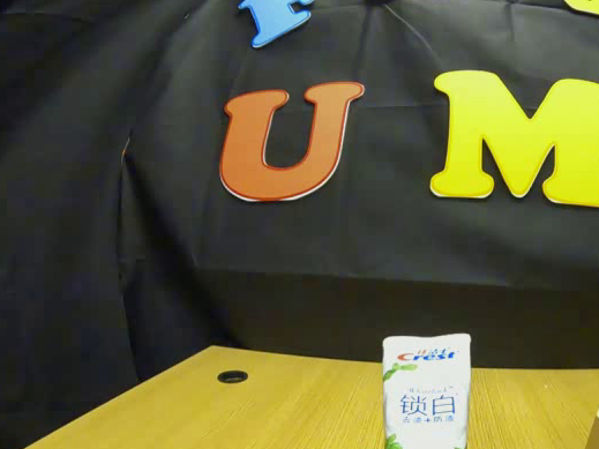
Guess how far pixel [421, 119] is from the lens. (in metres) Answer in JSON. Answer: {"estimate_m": 0.623}
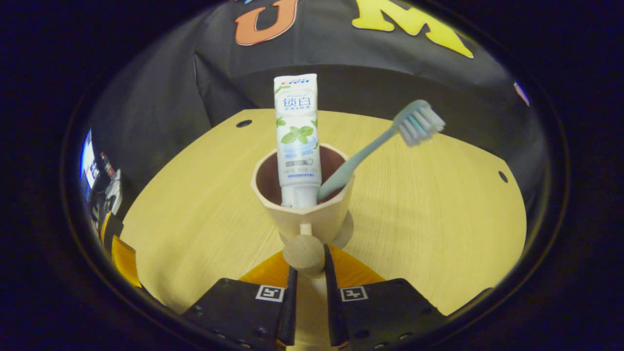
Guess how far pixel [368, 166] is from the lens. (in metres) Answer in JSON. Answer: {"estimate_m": 0.262}
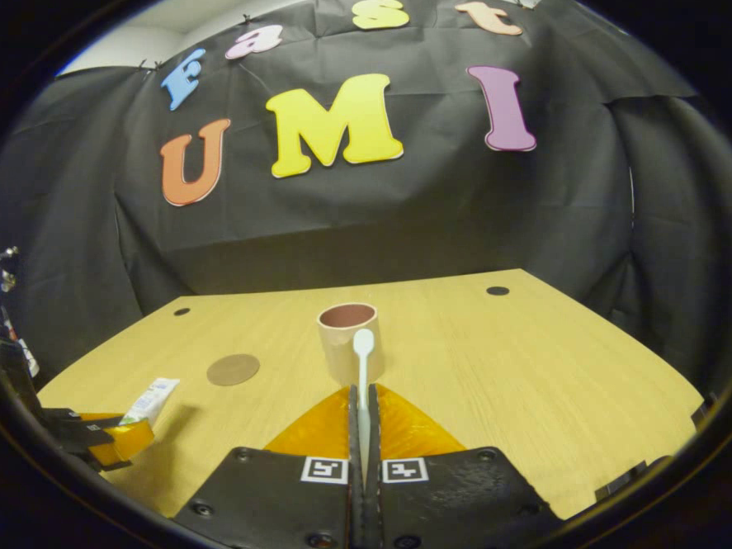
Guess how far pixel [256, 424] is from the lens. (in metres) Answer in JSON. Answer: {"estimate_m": 0.248}
